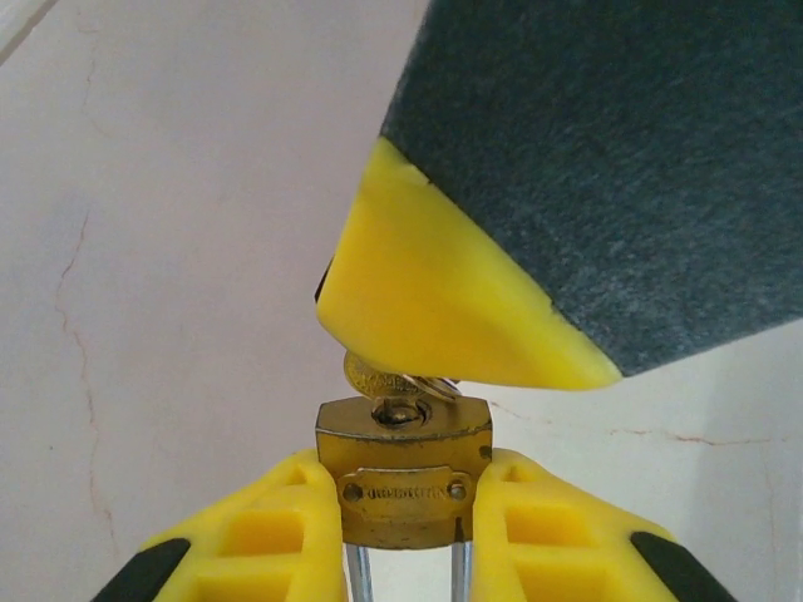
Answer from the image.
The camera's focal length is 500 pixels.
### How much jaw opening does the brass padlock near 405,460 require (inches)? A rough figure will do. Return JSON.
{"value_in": 1}

